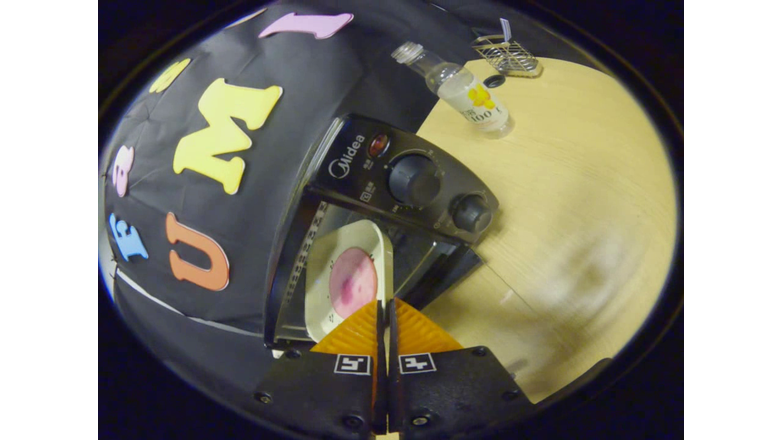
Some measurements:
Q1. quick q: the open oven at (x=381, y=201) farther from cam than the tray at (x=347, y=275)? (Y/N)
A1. N

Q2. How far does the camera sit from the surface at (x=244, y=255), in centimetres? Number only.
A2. 52.4

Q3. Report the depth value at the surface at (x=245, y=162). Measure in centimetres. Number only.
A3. 40.7

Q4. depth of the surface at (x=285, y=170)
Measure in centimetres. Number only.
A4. 46.2

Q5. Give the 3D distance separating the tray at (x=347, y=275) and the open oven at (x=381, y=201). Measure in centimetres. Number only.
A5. 9.9

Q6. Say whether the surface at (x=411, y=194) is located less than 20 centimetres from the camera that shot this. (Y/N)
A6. Y

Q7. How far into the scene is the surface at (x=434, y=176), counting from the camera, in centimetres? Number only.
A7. 11.7

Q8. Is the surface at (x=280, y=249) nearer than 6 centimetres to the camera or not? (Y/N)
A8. N

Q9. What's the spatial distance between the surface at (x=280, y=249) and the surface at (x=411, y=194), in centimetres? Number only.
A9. 10.7

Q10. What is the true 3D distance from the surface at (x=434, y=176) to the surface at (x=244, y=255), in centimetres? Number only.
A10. 68.7

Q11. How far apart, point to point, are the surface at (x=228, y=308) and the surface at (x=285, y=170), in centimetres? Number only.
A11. 77.6

